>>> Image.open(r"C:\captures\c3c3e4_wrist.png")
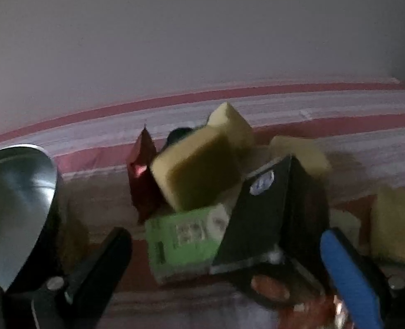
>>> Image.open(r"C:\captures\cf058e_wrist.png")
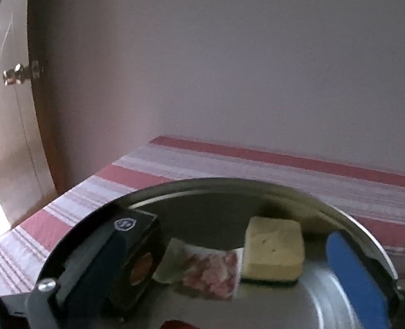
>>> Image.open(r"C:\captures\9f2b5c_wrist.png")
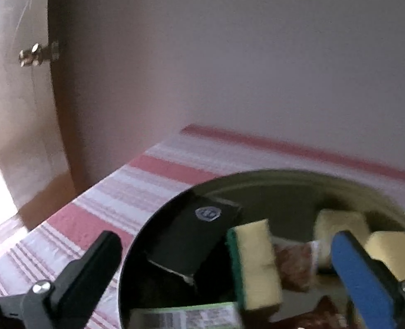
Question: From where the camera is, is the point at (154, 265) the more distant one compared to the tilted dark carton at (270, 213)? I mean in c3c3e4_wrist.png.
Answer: Yes

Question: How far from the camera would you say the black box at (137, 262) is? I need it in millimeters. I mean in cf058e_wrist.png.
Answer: I'd estimate 196 millimetres.

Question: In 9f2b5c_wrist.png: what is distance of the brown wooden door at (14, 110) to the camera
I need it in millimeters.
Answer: About 766 millimetres from the camera.

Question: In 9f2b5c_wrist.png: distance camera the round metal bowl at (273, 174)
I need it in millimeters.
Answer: Its depth is about 256 millimetres.

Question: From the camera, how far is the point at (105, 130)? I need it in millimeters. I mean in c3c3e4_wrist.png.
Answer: I'd estimate 425 millimetres.

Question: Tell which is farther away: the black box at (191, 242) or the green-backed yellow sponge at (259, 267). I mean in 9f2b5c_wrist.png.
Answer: The black box is deeper.

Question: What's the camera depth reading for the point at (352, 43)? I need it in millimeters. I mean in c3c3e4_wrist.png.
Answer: About 506 millimetres from the camera.

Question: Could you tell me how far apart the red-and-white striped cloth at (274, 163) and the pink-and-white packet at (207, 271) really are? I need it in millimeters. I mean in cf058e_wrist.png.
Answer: Straight line: 291 millimetres.

